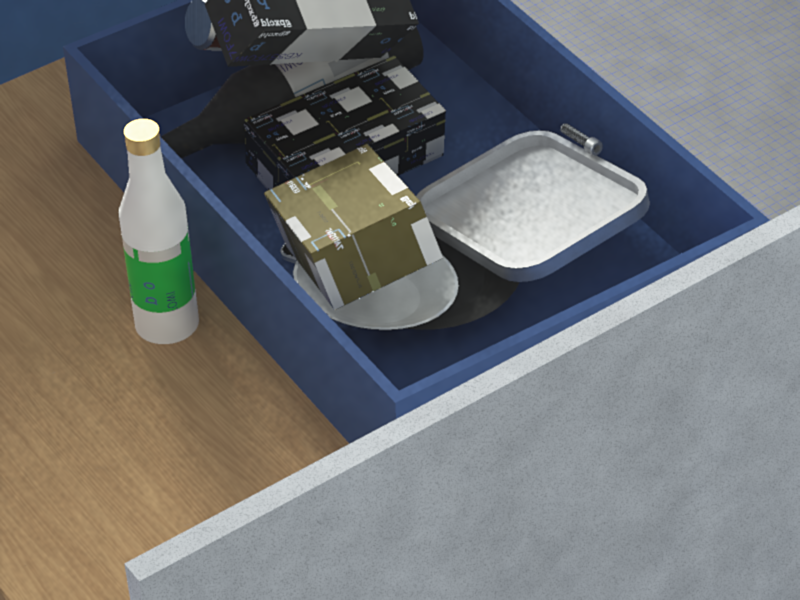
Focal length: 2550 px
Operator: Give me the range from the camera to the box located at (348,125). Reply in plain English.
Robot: The estimated depth of the box located at (348,125) from the camera is 2.48 metres.
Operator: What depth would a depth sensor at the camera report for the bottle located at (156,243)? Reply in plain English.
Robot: The camera sees the bottle located at (156,243) at a depth of 2.27 metres.
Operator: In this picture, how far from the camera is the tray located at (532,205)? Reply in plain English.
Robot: The tray located at (532,205) lies at roughly 2.40 metres from the camera.
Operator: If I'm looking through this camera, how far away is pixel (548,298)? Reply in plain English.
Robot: Along the camera's viewing axis, pixel (548,298) is 2.38 metres out.
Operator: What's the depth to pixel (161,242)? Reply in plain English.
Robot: The distance between the lens and pixel (161,242) is 2.28 metres.
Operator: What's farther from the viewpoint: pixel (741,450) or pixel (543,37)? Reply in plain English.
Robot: In this photo, of pixel (741,450) and pixel (543,37), the more distant one is pixel (543,37).
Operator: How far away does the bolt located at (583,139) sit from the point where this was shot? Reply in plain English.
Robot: From the viewpoint of this photo, the bolt located at (583,139) is 2.42 metres away.
